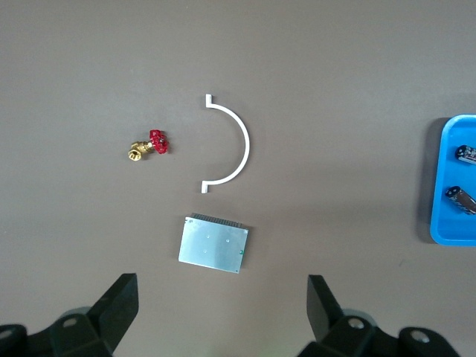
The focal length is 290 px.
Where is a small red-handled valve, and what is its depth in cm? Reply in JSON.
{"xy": [141, 148], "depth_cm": 57.9}
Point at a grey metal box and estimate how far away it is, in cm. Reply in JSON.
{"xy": [213, 242], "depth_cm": 59.3}
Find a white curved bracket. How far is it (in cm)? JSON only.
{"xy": [209, 104], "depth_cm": 56.5}
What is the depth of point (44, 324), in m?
0.676
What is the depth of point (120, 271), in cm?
65.0
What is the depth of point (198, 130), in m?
0.596
